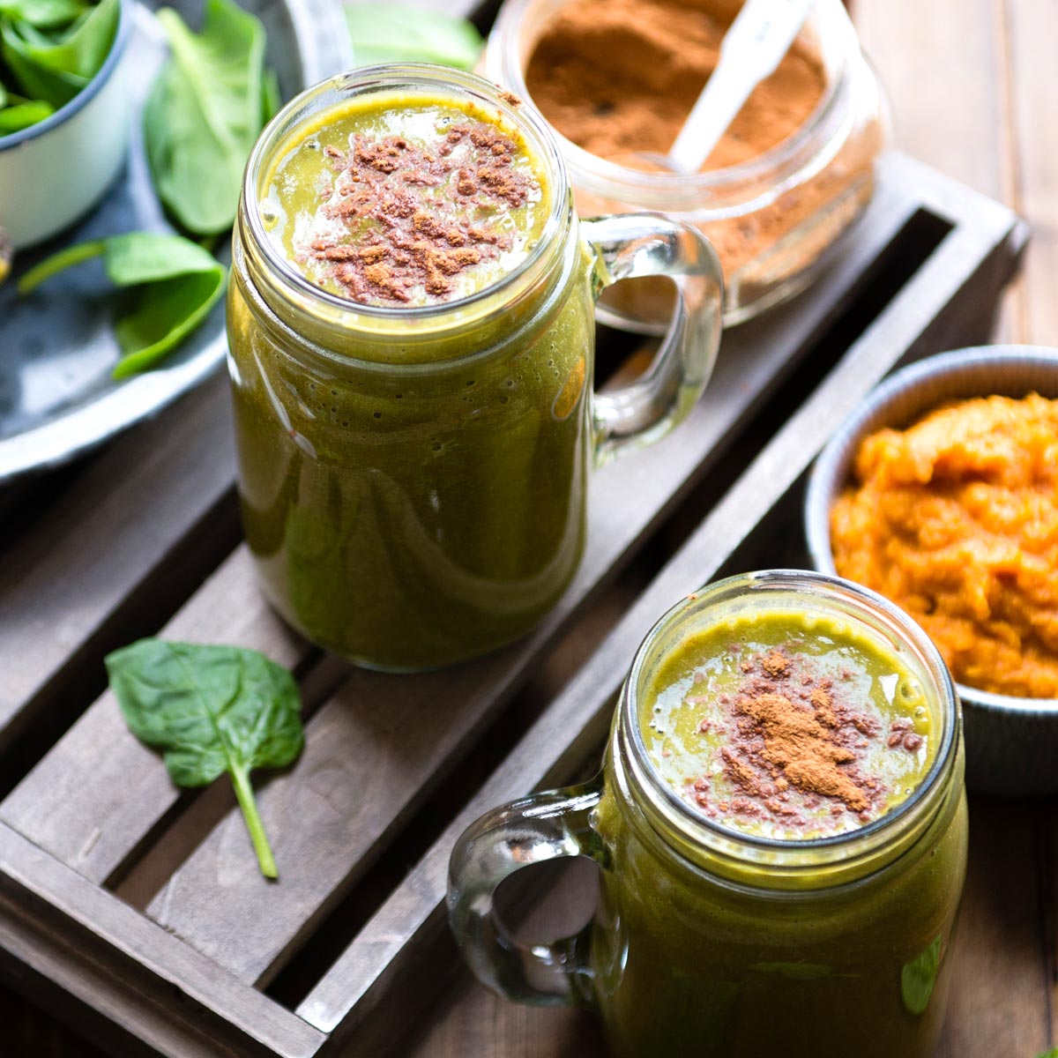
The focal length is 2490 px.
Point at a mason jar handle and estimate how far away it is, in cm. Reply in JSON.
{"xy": [681, 339], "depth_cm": 58.4}
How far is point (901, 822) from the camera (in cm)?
47.7
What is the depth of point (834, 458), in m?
0.607
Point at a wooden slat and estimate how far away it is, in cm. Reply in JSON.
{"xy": [681, 577], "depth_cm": 60.3}
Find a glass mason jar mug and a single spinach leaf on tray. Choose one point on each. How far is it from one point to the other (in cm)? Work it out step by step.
Glass mason jar mug: pixel (439, 407), depth ≈ 51.4 cm
Single spinach leaf on tray: pixel (212, 715), depth ≈ 58.5 cm
Gap across the image ≈ 8.9 cm
Depth gap = 58.5 − 51.4 = 7.1 cm
Straight-line distance = √(gap across the image² + depth gap²) = √(8.9² + 7.1²) = 11.4 cm
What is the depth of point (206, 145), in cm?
64.5
